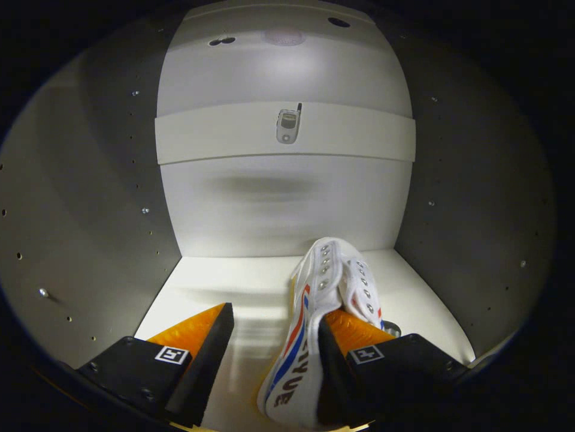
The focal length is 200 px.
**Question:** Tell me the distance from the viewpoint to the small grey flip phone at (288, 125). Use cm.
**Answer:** It's 20.0 centimeters away.

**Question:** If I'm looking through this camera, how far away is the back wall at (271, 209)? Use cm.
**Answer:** It's roughly 24.5 centimeters from the lens.

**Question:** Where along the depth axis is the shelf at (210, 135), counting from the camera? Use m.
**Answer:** Estimated at 0.197 meters.

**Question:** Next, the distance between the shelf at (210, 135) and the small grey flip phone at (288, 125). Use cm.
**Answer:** It's about 9.0 centimeters.

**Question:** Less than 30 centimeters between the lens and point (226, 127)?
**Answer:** Yes.

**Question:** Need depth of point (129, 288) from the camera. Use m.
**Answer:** 0.133 meters, roughly.

